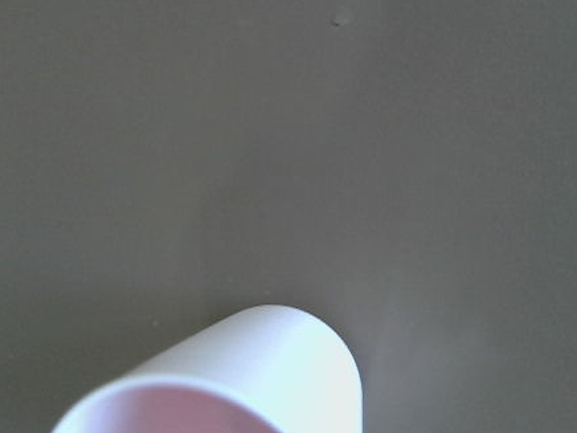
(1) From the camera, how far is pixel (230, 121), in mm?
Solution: around 209 mm
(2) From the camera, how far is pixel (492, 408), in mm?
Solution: around 195 mm
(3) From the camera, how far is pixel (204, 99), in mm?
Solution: around 211 mm
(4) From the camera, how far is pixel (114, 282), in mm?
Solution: around 230 mm
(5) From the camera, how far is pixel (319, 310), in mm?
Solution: around 208 mm
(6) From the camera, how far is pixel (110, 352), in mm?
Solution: around 235 mm
